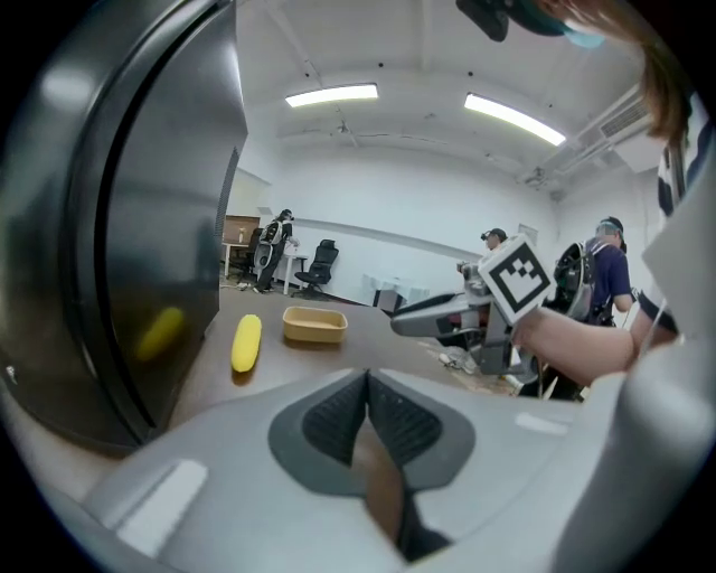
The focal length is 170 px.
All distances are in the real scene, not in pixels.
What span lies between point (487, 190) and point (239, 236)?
5.594 metres

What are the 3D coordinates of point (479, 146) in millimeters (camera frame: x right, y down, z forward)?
(1975, -2348, 1978)

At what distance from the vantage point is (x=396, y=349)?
17.95 inches

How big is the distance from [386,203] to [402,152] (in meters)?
1.097

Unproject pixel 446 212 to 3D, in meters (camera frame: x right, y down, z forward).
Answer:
(1.530, -1.326, 2.684)

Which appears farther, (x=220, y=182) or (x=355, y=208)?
(x=355, y=208)

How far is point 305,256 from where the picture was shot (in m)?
3.350

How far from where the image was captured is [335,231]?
128.70 inches

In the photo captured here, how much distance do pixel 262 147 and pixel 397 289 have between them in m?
3.841

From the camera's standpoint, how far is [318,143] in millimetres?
2994

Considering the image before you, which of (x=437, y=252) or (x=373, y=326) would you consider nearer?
(x=373, y=326)

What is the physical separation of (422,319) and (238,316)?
489 millimetres

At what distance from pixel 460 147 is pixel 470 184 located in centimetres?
68.8

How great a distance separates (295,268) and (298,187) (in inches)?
70.55

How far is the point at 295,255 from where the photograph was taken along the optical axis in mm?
3199

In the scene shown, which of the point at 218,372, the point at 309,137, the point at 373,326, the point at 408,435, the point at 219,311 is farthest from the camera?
the point at 309,137

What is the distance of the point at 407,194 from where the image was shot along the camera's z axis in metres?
2.800

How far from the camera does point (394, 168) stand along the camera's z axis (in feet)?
9.126

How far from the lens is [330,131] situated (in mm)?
2542

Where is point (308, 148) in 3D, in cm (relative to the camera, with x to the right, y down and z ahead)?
(-119.3, -311.4, 308.6)

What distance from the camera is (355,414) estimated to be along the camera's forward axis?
90 millimetres

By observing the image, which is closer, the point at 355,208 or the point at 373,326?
the point at 373,326

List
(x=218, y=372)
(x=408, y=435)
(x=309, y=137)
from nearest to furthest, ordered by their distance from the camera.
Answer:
(x=408, y=435)
(x=218, y=372)
(x=309, y=137)
